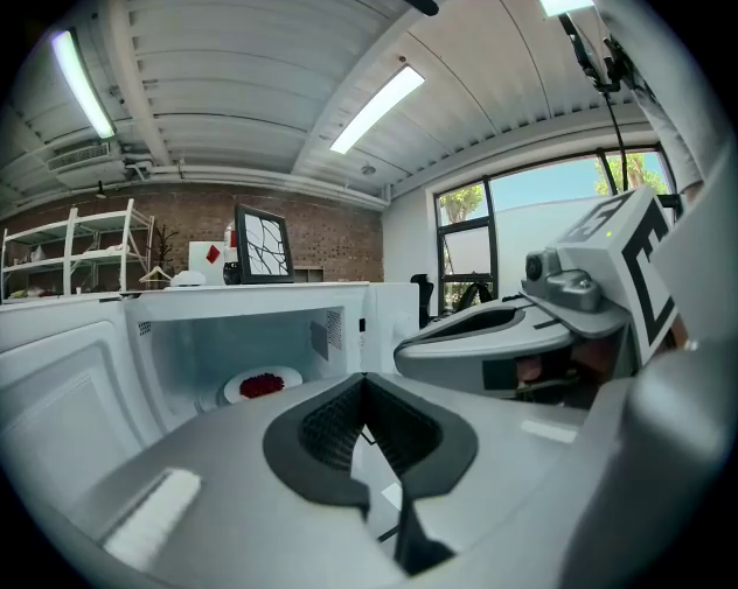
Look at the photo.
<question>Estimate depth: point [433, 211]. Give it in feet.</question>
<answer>9.8 feet.</answer>
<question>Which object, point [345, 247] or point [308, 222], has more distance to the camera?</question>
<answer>Point [345, 247].</answer>
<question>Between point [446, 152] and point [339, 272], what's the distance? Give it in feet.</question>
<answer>8.6 feet.</answer>
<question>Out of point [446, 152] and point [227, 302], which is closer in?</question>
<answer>Point [227, 302].</answer>
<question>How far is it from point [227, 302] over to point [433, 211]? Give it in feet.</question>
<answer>11.4 feet.</answer>
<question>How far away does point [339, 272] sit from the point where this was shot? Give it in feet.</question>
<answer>10.2 feet.</answer>
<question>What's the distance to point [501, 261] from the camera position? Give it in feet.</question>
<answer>7.5 feet.</answer>
